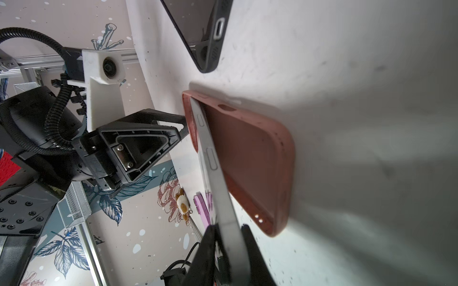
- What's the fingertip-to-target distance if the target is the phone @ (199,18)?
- 4.9in
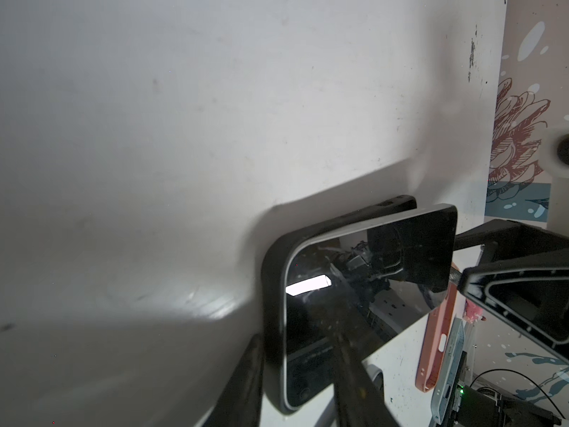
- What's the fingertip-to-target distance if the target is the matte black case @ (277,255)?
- 1.4in
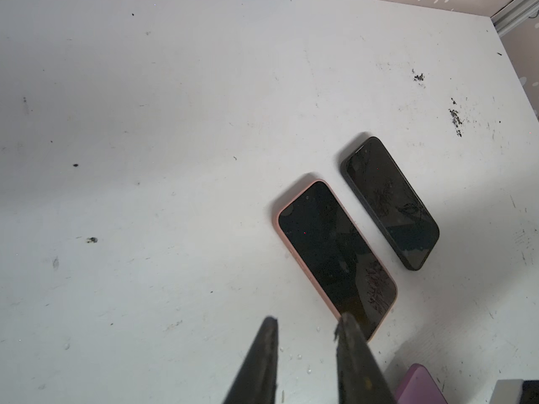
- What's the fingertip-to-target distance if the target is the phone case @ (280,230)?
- 7.0in
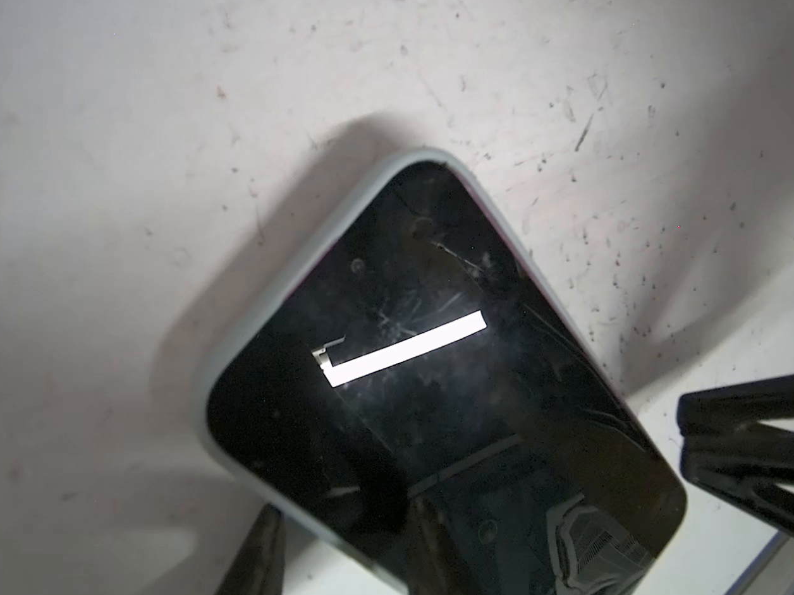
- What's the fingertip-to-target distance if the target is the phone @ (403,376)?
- 1.3in
